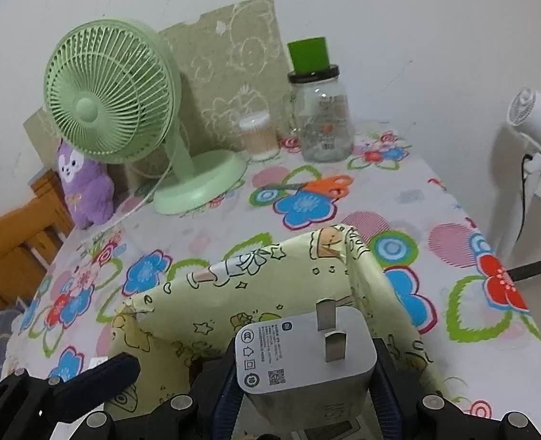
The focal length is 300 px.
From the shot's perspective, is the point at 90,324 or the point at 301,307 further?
the point at 90,324

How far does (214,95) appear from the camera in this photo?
0.51 meters

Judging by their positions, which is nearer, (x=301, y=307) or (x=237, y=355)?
(x=237, y=355)

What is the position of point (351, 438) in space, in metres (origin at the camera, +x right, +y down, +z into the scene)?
(0.042, 0.119, 0.124)

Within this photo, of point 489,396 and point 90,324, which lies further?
point 90,324

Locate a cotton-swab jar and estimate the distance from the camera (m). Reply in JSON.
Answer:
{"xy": [256, 135], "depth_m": 0.472}

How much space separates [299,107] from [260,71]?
152 millimetres

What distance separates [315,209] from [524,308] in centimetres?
24.9

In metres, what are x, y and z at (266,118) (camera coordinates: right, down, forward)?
(-0.010, -0.166, 0.462)

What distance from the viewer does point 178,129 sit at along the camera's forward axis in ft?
1.40

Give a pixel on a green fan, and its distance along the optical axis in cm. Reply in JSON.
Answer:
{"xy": [117, 95], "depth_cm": 28.9}

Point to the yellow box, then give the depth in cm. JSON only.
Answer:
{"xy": [261, 274], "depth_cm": 16.6}

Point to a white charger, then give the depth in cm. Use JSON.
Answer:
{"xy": [303, 363], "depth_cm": 8.5}

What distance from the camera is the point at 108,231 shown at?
48.4 centimetres

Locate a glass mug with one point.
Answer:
(320, 115)

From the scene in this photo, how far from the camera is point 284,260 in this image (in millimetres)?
163

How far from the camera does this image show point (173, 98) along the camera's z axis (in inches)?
12.64

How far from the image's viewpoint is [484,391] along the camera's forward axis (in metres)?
0.14

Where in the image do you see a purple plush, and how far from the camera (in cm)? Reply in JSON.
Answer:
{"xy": [82, 182], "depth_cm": 48.3}

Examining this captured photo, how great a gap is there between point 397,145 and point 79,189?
0.57 meters

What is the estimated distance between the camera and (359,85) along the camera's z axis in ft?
1.61

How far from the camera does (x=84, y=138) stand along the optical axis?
33.2cm

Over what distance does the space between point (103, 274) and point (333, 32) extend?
21.04 inches
